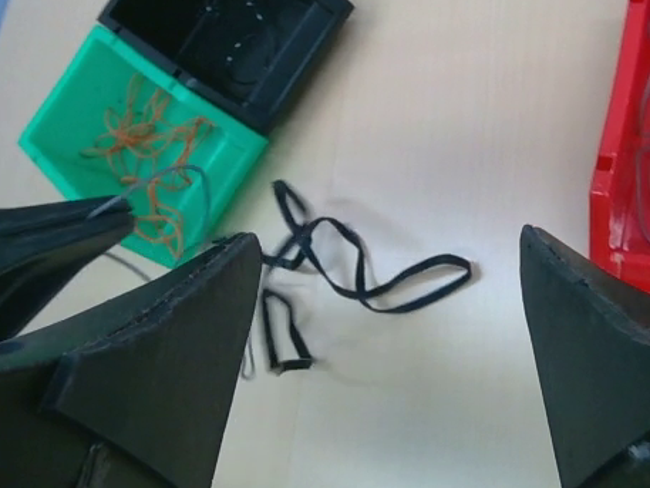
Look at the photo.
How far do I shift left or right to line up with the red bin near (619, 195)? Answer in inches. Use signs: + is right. +4.5
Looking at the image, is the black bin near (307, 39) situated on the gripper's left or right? left
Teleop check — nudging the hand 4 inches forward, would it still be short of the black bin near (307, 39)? Yes
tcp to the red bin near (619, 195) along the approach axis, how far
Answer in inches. 3.7
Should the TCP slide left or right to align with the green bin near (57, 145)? left
